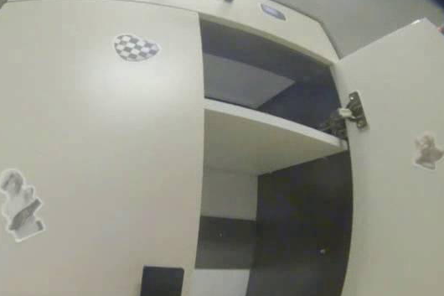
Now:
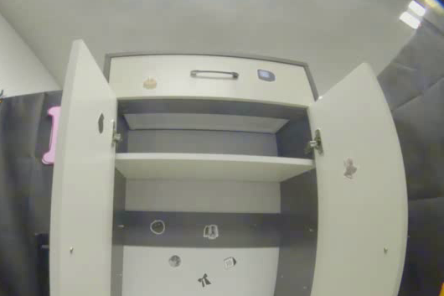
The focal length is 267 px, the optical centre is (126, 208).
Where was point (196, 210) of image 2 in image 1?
hidden
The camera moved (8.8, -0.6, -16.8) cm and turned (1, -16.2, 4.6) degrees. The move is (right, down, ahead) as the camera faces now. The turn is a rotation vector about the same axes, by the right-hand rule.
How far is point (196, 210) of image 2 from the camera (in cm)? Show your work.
In image 1: hidden, so can't triangulate
Depth ≈ 75.7 cm
